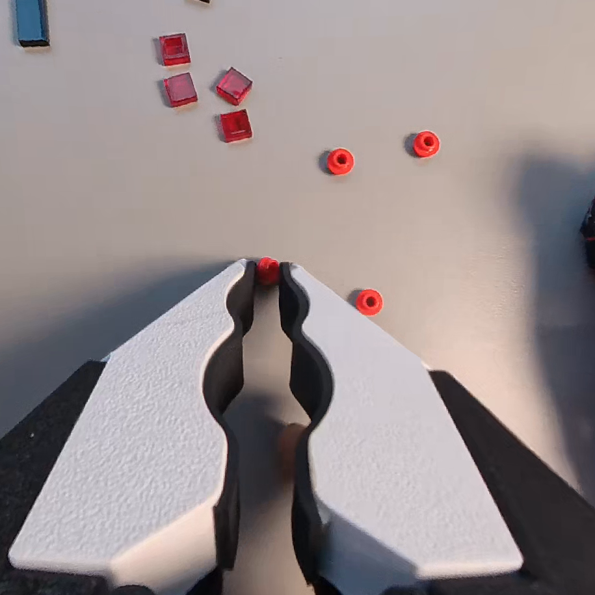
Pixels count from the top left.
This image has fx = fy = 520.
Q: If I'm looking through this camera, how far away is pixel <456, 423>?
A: 8 centimeters.
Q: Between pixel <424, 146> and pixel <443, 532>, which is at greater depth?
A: Pixel <424, 146>.
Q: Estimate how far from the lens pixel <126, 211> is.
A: 15 centimeters.
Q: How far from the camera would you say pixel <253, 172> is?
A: 16 centimeters.
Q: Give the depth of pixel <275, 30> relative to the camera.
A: 16 centimeters.
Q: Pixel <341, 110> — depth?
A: 16 centimeters.
